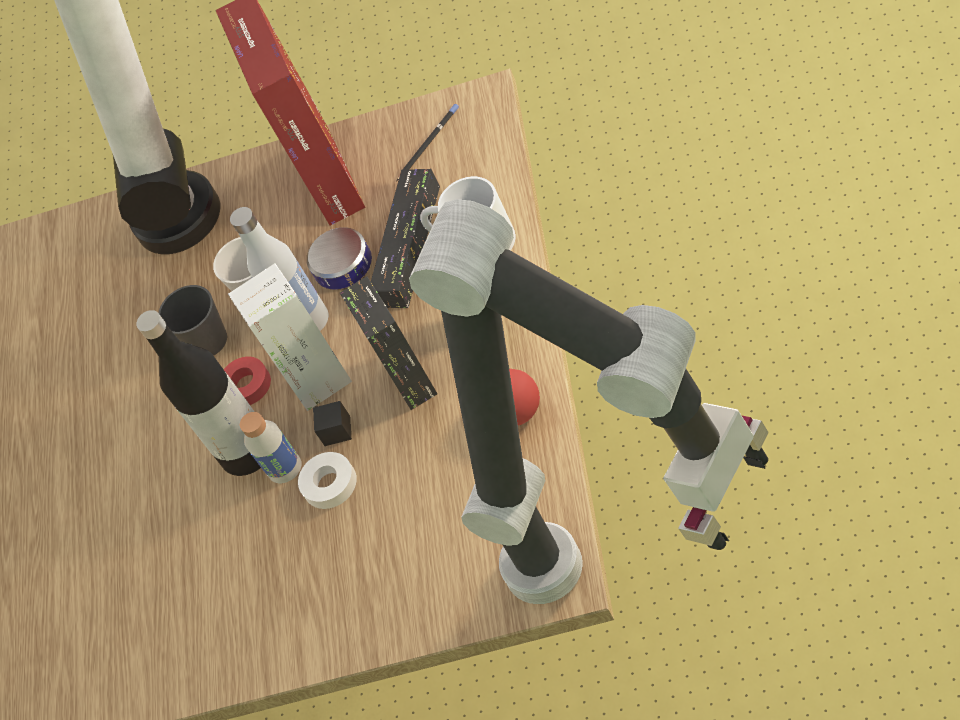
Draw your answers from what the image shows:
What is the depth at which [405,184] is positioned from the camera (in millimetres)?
2711

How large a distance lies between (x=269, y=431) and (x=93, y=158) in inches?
65.23

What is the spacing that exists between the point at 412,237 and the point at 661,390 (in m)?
0.90

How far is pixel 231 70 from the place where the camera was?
400.0cm

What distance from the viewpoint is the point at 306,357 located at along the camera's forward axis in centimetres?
252.8

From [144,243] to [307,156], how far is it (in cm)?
31.5

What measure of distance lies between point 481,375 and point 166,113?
2211mm

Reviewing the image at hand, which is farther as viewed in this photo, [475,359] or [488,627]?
[488,627]

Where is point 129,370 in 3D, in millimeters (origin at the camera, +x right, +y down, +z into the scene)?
(-480, 14, 2728)

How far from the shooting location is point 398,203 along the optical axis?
269.5cm

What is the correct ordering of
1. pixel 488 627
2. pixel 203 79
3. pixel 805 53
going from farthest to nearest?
pixel 203 79 > pixel 805 53 > pixel 488 627

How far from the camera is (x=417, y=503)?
246.5 centimetres

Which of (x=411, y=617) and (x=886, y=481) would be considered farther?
(x=886, y=481)

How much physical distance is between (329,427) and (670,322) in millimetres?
789

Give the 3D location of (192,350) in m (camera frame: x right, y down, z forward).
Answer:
(-0.348, -0.012, 2.414)

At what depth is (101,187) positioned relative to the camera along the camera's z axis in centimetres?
392.4

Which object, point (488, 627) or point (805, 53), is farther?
point (805, 53)

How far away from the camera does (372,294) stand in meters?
2.45

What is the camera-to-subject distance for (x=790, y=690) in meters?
2.91

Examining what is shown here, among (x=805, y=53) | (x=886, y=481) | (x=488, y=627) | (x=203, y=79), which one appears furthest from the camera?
(x=203, y=79)

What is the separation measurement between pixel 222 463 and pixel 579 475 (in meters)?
0.47

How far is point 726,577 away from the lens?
9.969 feet

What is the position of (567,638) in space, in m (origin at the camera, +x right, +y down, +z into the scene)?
(0.134, 0.428, 3.062)
